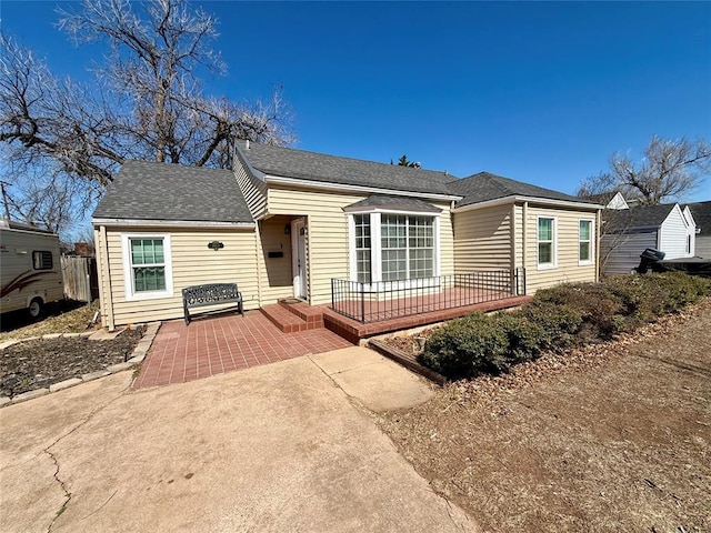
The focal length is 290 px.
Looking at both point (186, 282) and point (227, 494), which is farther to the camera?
point (186, 282)

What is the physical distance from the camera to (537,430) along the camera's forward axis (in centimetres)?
284

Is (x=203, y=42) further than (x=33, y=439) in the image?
Yes

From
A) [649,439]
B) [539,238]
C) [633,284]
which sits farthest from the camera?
[539,238]

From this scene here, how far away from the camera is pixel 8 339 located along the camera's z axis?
6.98 metres

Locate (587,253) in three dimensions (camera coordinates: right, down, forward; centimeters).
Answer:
(870, -48, 1073)

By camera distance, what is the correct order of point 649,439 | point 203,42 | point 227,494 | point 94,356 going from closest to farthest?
point 227,494 → point 649,439 → point 94,356 → point 203,42

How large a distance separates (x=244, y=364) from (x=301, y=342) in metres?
1.30

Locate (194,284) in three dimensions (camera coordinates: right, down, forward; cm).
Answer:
(-454, 52, 807)

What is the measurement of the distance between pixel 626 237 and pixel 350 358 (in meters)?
23.1

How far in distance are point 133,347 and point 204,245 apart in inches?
130

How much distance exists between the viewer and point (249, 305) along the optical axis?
8.81 metres

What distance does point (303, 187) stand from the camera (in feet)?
24.2

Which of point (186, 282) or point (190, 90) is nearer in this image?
point (186, 282)

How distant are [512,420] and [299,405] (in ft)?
7.89

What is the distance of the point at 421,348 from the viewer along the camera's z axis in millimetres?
5203

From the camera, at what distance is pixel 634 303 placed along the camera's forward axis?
6.25 metres

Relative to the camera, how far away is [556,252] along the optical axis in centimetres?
948

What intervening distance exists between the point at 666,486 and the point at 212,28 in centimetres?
2178

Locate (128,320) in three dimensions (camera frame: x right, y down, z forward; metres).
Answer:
(-5.82, 1.38, 7.31)

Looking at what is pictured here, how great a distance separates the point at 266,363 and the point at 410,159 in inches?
1220

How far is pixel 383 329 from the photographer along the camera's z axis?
5676 mm

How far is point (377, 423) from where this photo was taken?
3098mm
